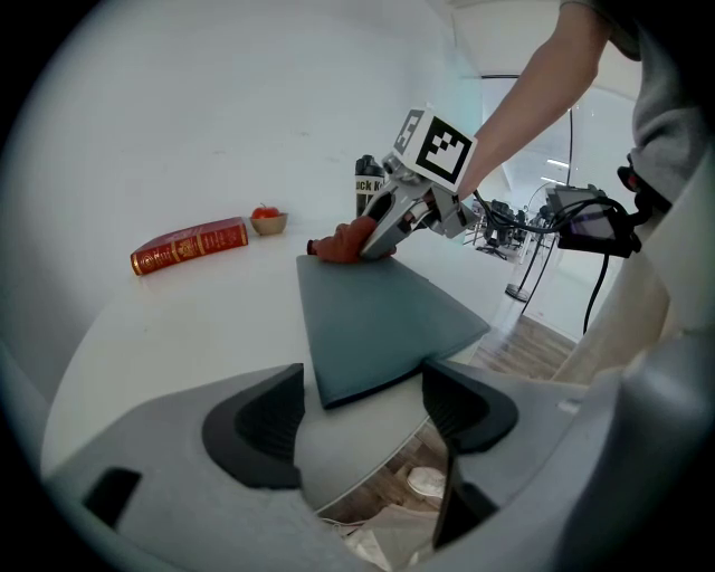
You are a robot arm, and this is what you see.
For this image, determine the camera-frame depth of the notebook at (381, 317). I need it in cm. about 11.7 centimeters
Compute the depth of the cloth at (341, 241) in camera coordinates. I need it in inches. about 8.8 inches
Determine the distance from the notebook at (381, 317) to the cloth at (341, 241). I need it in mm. about 139 millimeters
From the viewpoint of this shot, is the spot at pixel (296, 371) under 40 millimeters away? no
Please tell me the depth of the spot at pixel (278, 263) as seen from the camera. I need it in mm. about 275 millimeters
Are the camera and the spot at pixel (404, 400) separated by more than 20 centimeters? no
